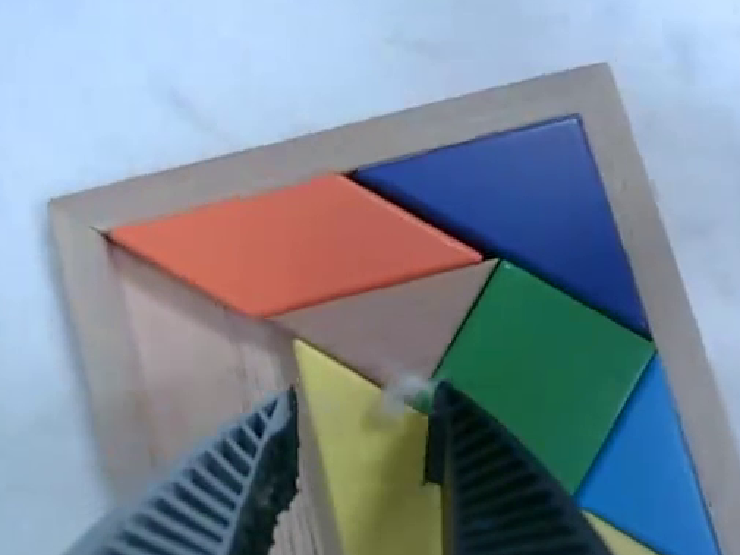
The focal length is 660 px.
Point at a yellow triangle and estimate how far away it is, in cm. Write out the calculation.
Pixel: (387, 516)
Opposite edges: (331, 501), (421, 479)
Span in pixels = sqrt((421 - 331)^2 + (501 - 479)^2) = 93 px
True span ≈ 1.9 cm
Distance from the camera = focal length * true span / span in pixels = 660 * 1.9 / 93 = 13.5 cm
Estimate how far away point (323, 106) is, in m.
0.147
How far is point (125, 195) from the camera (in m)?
0.140
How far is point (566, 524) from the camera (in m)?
0.090
